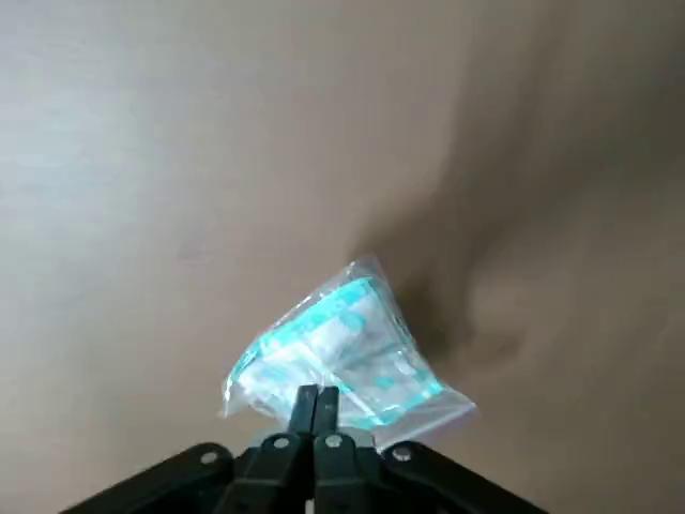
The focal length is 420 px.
Is point (185, 100) or point (198, 239) the nearer one?
=> point (185, 100)
Is point (179, 109) or point (399, 334) the nearer one?
=> point (179, 109)
Is point (24, 408) or point (429, 373) the nearer one?
=> point (429, 373)
Please tell me the depth of point (438, 262) as seen from the camera. [cm]
=> 18.4 centimetres
